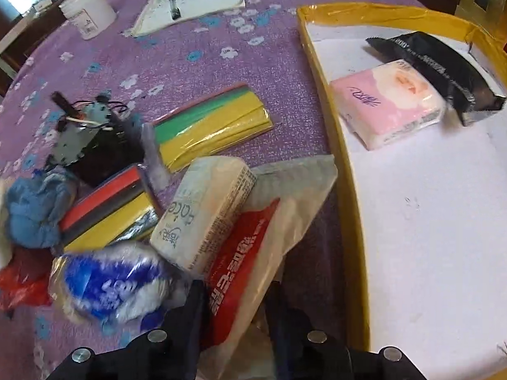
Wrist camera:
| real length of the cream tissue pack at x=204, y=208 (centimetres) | 6.4 |
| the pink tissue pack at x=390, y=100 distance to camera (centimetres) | 12.9 |
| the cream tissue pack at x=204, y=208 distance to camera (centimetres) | 12.6 |
